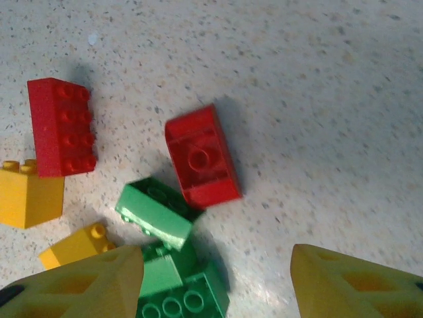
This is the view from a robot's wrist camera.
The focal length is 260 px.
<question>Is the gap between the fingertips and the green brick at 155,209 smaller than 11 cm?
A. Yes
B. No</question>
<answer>A</answer>
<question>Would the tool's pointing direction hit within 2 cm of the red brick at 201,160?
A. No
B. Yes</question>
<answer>B</answer>
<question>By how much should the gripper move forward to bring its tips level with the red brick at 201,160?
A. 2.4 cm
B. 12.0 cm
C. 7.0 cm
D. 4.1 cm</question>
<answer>C</answer>
